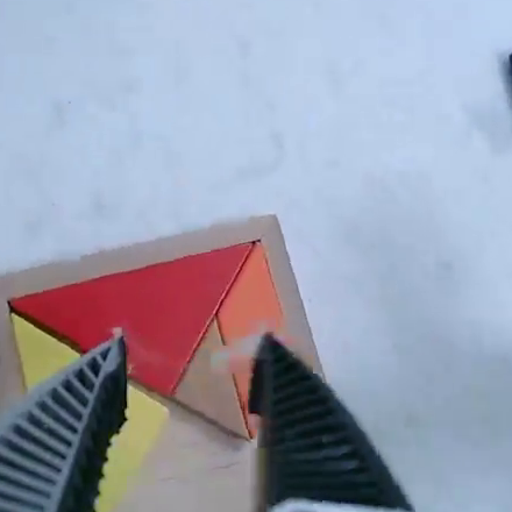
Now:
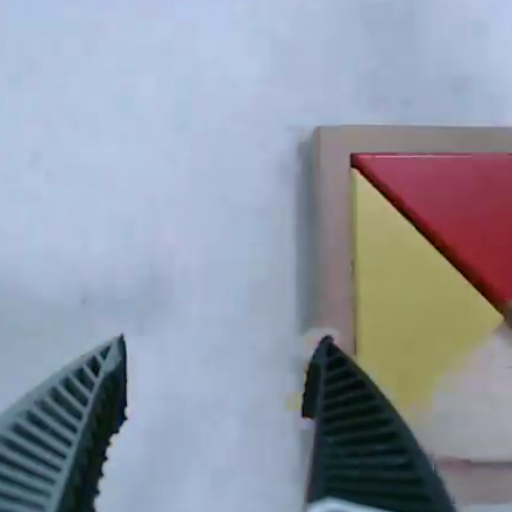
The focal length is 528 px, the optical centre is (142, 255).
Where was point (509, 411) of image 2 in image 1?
[201, 482]
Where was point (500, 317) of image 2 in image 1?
[168, 405]
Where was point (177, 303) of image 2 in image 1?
out of view
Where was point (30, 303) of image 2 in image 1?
out of view
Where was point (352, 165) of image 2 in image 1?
[10, 310]
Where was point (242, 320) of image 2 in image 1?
out of view
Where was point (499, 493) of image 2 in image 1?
out of view
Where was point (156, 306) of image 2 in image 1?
out of view
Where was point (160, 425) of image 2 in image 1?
out of view
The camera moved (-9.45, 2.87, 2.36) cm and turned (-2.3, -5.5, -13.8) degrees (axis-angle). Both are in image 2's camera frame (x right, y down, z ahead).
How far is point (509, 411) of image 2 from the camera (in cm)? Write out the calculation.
Match in image 1: (201, 482)
Lens distortion: small
Without the rotation = (201, 482) rotated by (2.3, 5.5, 13.8) degrees = (198, 473)
Shift in x = 198 − 509 = -311 px
Pixels from centre = 198 − 142 = 56 px
Depth = (focal length × move right − pixels from centre × move ahead) / shift = (528 × (-9.45) − 56 × 2.36) / (-311) = (-4989.6 − 132.16) / (-311) = -5121.76 / (-311) = 16.5 cm
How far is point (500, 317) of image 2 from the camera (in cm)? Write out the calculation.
Match in image 1: (168, 405)
Lens distortion: small
Without the rotation = (168, 405) rotated by (2.3, 5.5, 13.8) degrees = (184, 391)
Shift in x = 184 − 500 = -316 px
Pixels from centre = 184 − 142 = 42 px
Depth = (focal length × move right − pixels from centre × move ahead) / shift = (528 × (-9.45) − 42 × 2.36) / (-316) = (-4989.6 − 99.12) / (-316) = -5088.72 / (-316) = 16.1 cm
